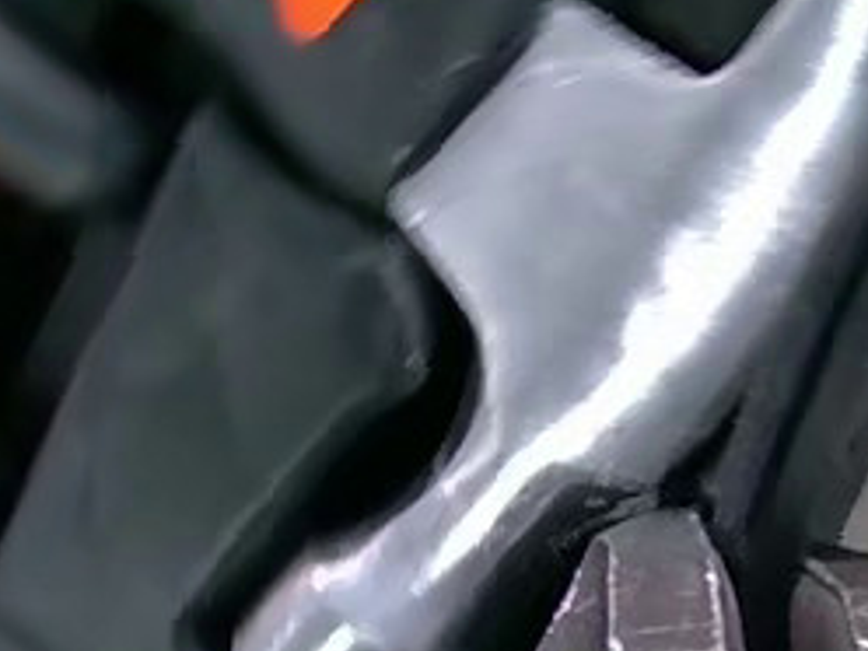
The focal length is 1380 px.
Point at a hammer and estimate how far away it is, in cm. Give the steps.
Location: (621, 218)
Edge pixels: (473, 109), (761, 353)
Size in pixels = √((761 - 473)² + (353 - 109)²) = 377 px
Real size ≈ 2.9 cm
Distance from the camera = focal length · real size / size in pixels = 1380 · 2.9 / 377 = 10.6 cm
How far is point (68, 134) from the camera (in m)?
0.109
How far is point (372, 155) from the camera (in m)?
0.104
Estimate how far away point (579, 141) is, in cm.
10.3
